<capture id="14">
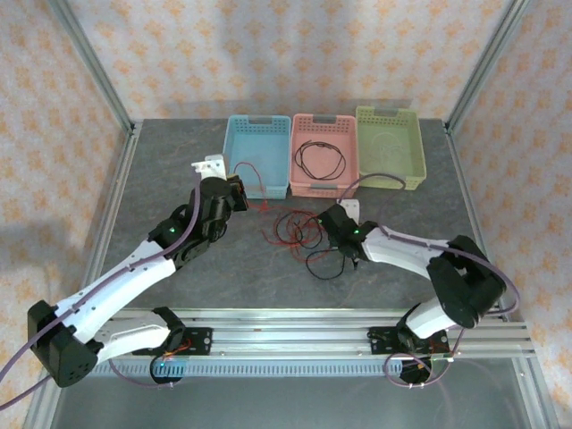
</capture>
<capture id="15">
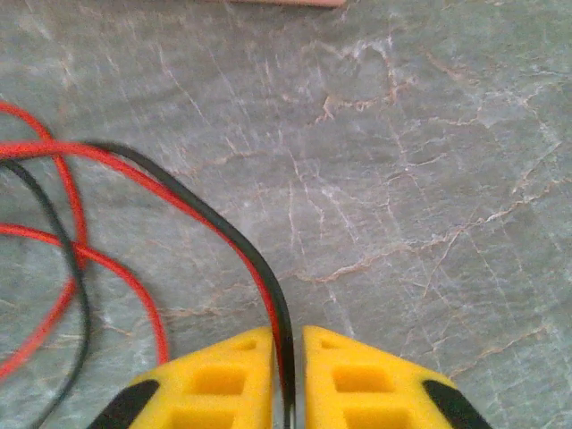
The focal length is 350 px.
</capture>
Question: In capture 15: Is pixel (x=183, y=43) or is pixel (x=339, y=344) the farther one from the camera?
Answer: pixel (x=183, y=43)

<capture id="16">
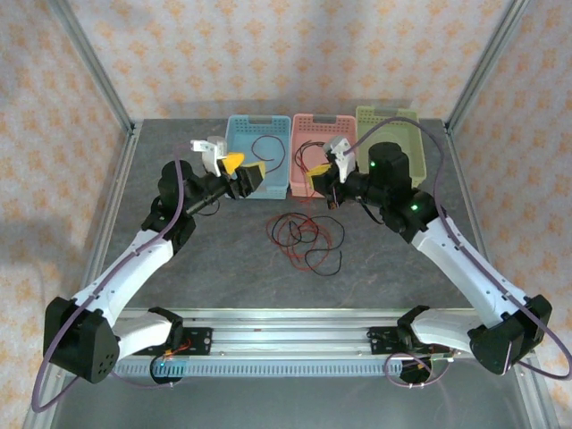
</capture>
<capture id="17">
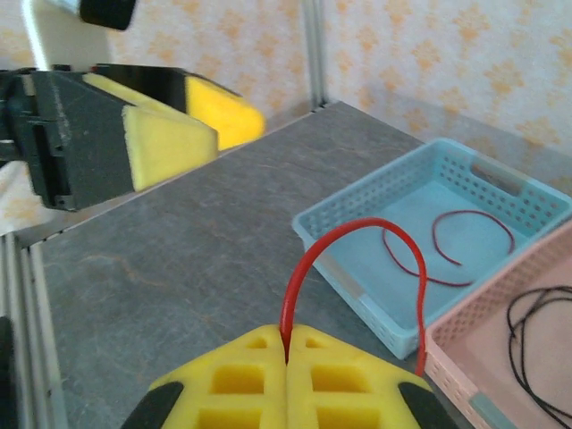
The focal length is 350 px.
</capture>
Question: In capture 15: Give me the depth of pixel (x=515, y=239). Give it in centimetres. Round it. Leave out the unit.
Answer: 15

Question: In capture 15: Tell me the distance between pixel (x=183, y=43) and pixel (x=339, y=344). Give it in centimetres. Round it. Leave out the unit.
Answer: 14

